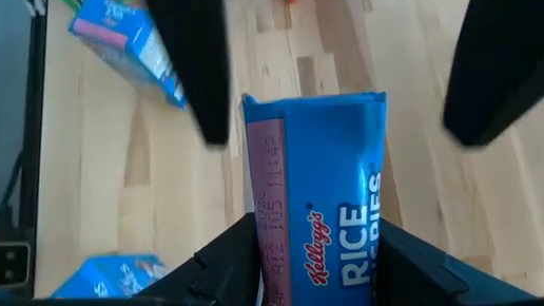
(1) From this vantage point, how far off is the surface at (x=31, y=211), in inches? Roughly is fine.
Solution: Relative to the camera, the surface at (x=31, y=211) sits at a depth of 16 in.
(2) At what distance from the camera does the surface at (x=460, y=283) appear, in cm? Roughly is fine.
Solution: The surface at (x=460, y=283) has a depth from the camera of 6 cm.
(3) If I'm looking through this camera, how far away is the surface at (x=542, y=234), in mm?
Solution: The depth of the surface at (x=542, y=234) is 339 mm.
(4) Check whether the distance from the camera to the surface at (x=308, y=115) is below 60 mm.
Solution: No.
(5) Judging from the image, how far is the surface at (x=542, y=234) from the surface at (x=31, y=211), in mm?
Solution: In the real scene, the surface at (x=542, y=234) and the surface at (x=31, y=211) are separated by 558 mm, point to point.
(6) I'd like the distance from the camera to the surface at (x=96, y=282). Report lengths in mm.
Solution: The camera sees the surface at (x=96, y=282) at a depth of 246 mm.
